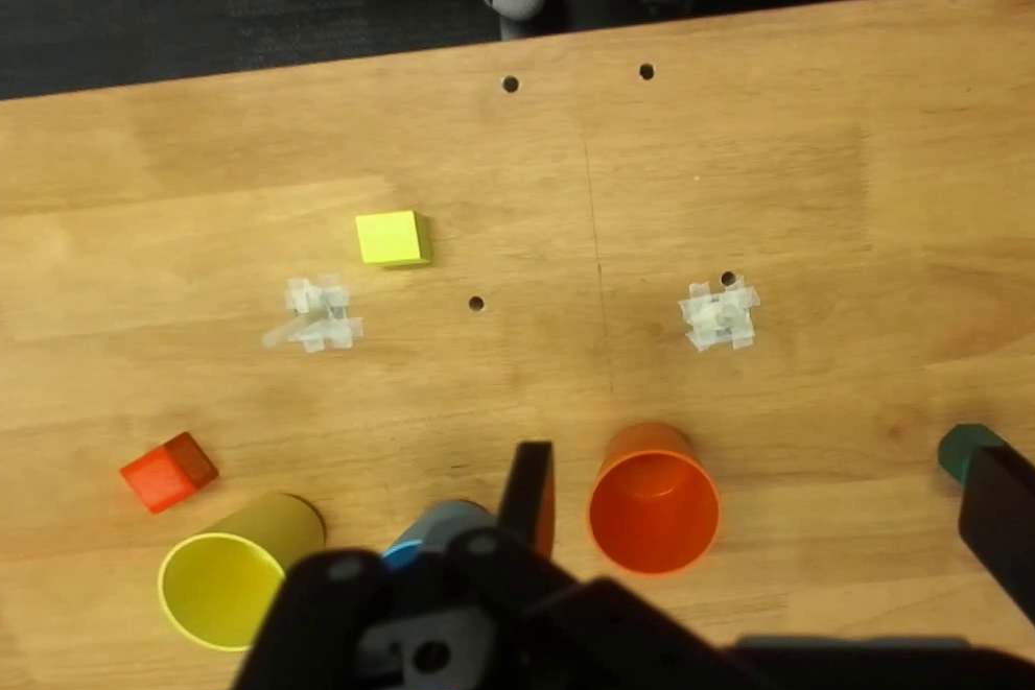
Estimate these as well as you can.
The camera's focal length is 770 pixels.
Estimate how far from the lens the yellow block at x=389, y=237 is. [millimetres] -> 451 millimetres
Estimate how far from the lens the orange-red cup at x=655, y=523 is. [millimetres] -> 494 millimetres
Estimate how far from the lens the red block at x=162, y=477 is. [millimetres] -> 490 millimetres
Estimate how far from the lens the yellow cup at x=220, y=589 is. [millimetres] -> 493 millimetres
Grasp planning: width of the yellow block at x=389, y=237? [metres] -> 0.040 metres
